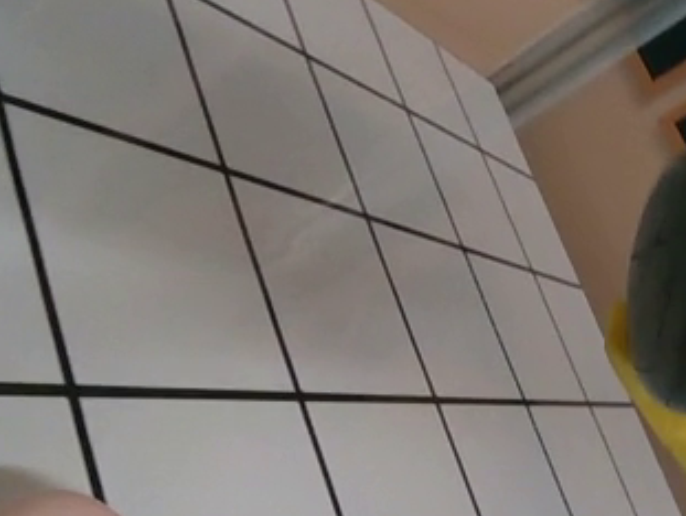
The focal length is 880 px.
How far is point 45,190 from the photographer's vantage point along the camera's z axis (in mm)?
279

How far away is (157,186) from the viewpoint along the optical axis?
324mm

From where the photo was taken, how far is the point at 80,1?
1.134ft

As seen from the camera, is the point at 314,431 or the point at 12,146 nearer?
the point at 12,146

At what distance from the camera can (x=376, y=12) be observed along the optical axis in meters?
0.605

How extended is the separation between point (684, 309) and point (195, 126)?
25.9 cm

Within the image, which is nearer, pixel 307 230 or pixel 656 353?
pixel 656 353

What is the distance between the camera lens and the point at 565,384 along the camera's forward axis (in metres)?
0.544

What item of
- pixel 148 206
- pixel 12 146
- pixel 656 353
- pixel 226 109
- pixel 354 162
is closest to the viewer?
pixel 656 353

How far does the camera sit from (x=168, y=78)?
1.198ft

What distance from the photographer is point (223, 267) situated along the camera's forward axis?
32.9 centimetres

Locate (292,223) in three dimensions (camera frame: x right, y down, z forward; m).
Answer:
(-0.021, -0.014, 0.383)

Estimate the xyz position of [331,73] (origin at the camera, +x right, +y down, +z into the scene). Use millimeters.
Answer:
(-5, -100, 498)

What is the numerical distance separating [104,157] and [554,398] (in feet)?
1.051

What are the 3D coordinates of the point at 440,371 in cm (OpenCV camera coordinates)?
(4.8, 5.6, 42.0)

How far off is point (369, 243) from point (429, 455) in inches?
4.37

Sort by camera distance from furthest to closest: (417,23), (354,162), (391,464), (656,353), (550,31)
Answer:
(550,31)
(417,23)
(354,162)
(391,464)
(656,353)

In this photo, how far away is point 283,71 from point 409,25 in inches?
8.90

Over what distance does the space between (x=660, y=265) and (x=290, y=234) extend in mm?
243

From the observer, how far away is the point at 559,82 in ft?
2.563

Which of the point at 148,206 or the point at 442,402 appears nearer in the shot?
the point at 148,206

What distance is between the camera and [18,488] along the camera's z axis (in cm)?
21.6

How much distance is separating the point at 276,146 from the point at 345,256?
58 millimetres
